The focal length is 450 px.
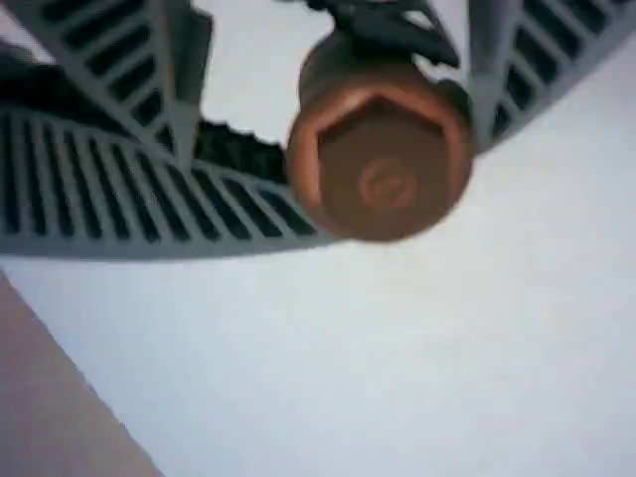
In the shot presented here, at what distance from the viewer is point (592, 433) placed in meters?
0.317

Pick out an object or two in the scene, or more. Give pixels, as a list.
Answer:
- sleeve [383,164]

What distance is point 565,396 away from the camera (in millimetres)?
323

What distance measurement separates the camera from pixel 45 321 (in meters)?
0.215

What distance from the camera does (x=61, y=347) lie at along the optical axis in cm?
21.6
